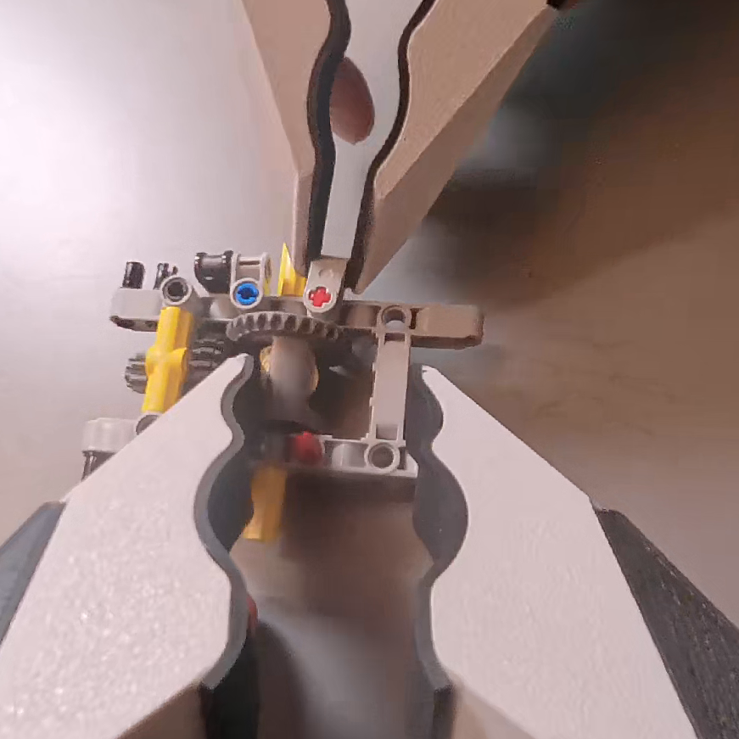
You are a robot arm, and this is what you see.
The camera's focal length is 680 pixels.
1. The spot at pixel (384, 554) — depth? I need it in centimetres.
15
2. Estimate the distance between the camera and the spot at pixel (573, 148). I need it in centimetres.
19
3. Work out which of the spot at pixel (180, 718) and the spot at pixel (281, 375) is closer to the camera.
spot at pixel (180, 718)
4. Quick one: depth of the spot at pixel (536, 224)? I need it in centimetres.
18
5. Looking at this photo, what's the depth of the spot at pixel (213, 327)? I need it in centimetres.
16
